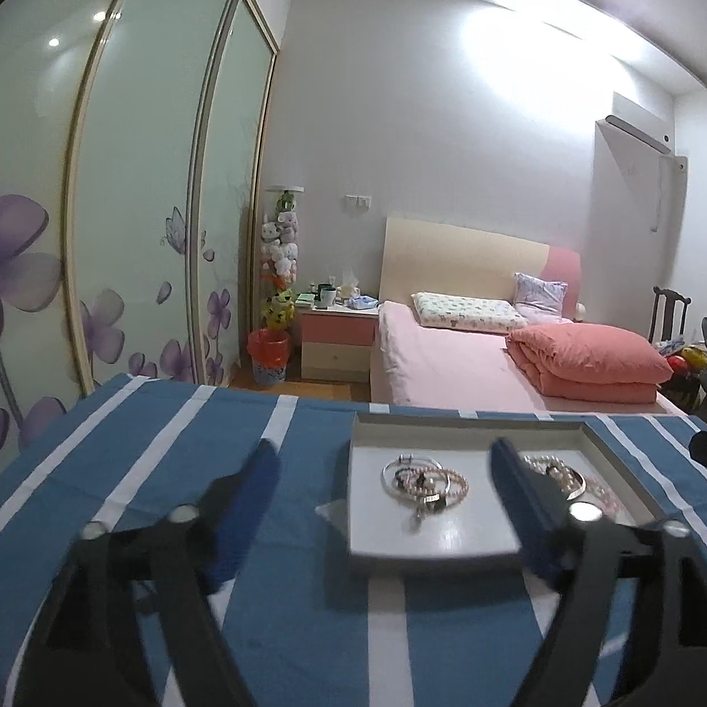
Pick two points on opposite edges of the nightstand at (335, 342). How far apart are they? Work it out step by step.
True size ~ 46.2 cm
Endpoints: (334, 380), (338, 305)
Size in pixels = sqrt((338 - 334)**2 + (380 - 305)**2) = 75 px
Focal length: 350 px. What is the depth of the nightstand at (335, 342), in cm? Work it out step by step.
Depth = focal length * true size / size in pixels = 350 * 46.2 / 75 = 215.6 cm
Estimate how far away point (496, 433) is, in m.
0.42
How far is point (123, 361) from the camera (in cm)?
90.0
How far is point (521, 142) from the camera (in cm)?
196.2
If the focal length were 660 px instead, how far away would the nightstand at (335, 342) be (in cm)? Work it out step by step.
Depth = focal length * true size / size in pixels = 660 * 46.2 / 75 = 406.6 cm
